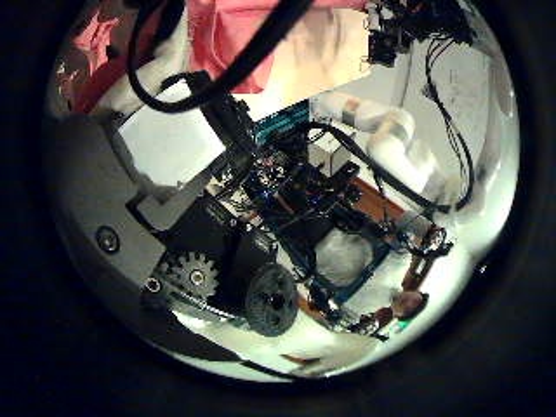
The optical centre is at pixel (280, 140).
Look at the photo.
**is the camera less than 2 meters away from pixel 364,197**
yes

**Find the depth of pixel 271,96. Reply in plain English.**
0.296 meters from the camera.

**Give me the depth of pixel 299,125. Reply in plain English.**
About 0.477 meters.

